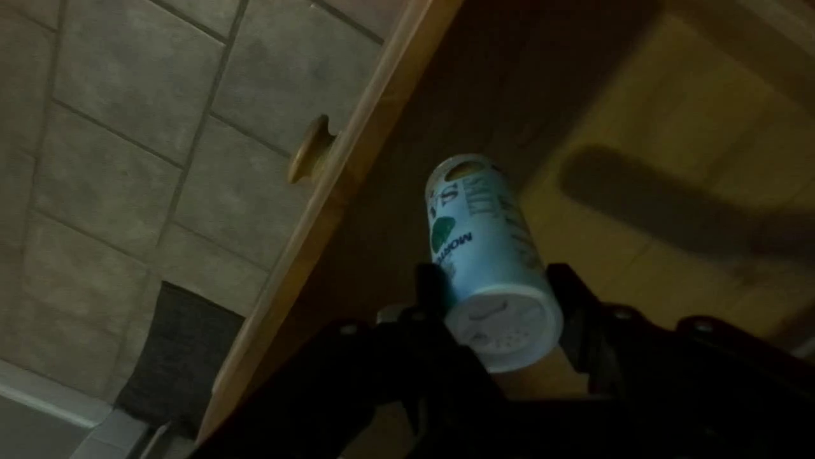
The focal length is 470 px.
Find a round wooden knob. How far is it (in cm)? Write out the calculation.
Pixel: (311, 150)
Edges: (301, 178), (327, 115)
Apparent size = sqrt((327 - 301)**2 + (178 - 115)**2) = 68 px
Real size ~ 3.9 cm
Distance from the camera = focal length * real size / apparent size = 470 * 3.9 / 68 = 27.0 cm
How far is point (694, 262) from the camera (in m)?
0.354
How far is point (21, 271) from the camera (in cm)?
128.2
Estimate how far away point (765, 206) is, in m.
0.324
